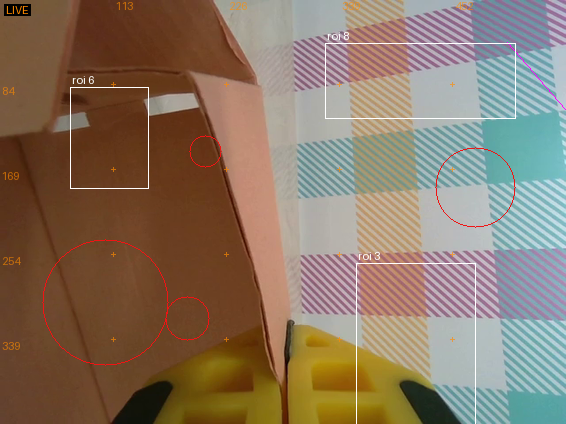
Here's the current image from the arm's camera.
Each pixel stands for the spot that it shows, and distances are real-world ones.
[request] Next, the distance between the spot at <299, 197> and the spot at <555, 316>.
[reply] 36.3 centimetres.
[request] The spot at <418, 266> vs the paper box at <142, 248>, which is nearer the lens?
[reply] The paper box at <142, 248>.
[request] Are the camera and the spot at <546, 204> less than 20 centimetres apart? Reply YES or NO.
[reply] NO.
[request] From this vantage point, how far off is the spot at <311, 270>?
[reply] 52.1 centimetres.
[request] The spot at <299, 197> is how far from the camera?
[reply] 53.8 centimetres.
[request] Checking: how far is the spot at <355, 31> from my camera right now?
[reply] 53.5 centimetres.
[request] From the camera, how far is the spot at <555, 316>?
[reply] 42.4 centimetres.
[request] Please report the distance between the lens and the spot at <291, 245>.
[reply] 45.8 centimetres.
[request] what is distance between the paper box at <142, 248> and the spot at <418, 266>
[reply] 42.4 centimetres.
